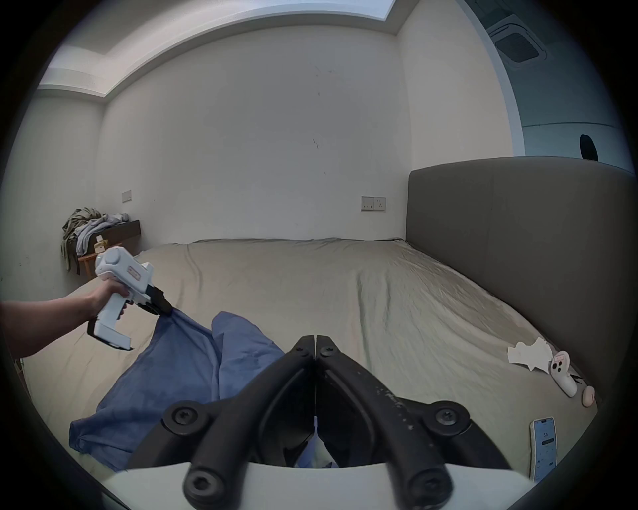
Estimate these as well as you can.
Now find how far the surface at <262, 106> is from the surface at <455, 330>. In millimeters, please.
~1561mm
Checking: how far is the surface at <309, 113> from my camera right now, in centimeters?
~103.5cm
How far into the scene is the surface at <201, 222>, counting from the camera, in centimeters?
~124.5cm
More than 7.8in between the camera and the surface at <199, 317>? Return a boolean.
true
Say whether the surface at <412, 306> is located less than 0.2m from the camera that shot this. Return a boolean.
false
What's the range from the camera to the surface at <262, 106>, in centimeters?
~100.1cm
